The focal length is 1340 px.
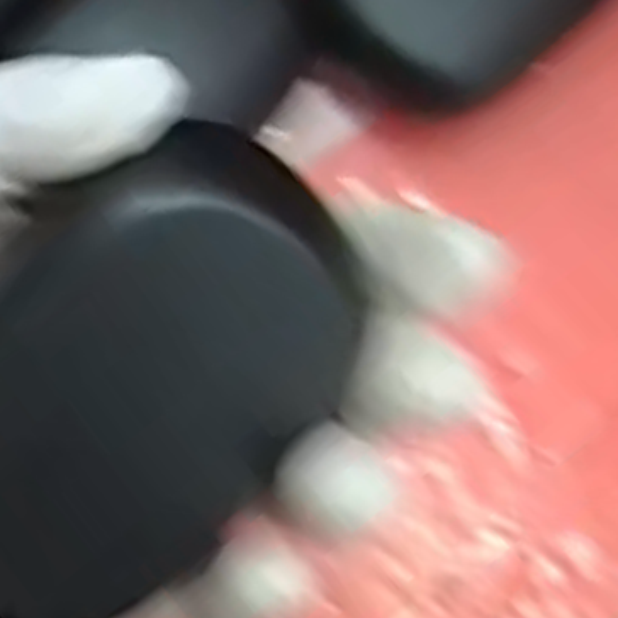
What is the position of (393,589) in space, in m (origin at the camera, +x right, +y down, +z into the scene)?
(0.018, 0.062, 0.303)

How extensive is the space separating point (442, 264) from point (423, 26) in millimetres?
110

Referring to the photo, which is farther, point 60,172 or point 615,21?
point 615,21

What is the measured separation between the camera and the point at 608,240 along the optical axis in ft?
1.07

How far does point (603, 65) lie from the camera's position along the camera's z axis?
1.067 ft

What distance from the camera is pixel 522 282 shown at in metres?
0.32

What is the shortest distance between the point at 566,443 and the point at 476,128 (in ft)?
0.25

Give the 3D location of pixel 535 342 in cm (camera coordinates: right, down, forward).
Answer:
(5.3, 0.8, 32.1)

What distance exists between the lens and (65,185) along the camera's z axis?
0.660ft

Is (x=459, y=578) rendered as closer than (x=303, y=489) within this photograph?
No

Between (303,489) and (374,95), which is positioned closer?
(303,489)

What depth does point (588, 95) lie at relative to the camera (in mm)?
325

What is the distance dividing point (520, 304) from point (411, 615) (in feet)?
0.25

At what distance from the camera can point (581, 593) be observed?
0.31 meters

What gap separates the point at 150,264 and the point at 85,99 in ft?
0.09

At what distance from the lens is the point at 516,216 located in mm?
322

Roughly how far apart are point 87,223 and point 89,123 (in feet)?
0.05

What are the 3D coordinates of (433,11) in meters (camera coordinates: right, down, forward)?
(0.028, -0.068, 0.305)

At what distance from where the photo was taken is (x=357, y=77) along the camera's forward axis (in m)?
0.31

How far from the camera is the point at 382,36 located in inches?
11.94

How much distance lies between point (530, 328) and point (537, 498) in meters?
0.04
